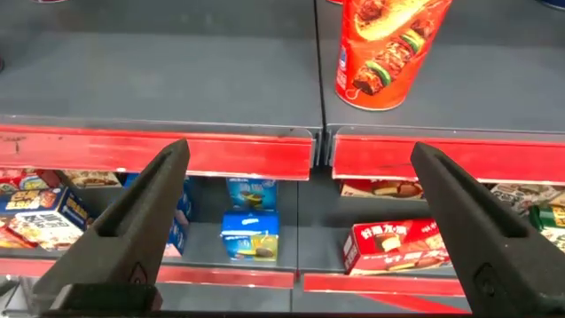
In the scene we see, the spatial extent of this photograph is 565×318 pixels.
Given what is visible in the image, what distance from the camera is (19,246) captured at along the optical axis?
1.843ft

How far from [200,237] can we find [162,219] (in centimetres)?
52.9

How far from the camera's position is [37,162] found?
263 mm

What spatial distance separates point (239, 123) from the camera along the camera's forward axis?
250 mm

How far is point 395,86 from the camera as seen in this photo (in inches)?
9.23

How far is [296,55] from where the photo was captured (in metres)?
0.311

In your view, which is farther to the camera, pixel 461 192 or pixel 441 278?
pixel 441 278

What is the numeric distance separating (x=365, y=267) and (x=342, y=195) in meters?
0.172

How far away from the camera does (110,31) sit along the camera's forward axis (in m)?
0.342

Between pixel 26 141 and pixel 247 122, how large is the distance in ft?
0.643

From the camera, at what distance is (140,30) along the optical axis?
1.127ft

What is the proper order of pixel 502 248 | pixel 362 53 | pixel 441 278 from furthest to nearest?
pixel 441 278 → pixel 362 53 → pixel 502 248

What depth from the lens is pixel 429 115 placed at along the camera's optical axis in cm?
25.1

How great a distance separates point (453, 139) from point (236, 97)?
0.192 metres

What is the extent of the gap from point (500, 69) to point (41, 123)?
0.438 metres

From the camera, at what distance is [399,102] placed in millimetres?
253

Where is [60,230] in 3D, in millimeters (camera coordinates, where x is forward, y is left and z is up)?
(509, 393, -127)

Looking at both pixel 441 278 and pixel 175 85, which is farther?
pixel 441 278

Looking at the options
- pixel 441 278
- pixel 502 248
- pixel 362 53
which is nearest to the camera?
pixel 502 248

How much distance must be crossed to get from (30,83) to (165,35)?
0.464ft

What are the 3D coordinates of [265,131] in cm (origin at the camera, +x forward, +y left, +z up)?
(24.9, 1.5, 2.3)

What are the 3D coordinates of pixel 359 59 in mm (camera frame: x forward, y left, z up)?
(224, -60, 77)

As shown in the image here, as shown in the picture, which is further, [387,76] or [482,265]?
[387,76]
